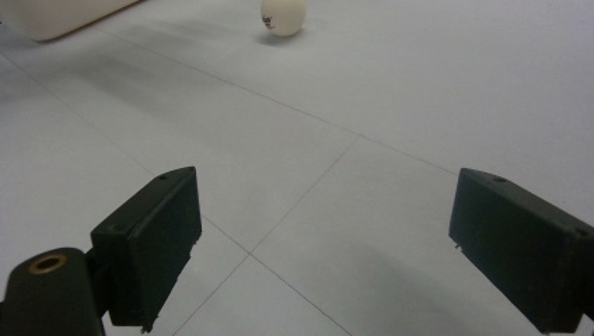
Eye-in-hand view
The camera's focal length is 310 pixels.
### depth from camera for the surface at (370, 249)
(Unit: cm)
approx. 13.2 centimetres

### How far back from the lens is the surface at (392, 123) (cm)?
approx. 18.3 centimetres

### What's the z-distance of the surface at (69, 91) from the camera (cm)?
approx. 26.6 centimetres

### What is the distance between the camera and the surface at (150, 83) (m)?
approx. 0.256 metres

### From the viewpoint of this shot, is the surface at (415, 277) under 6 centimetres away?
no

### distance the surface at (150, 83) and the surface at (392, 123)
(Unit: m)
approx. 0.201 metres

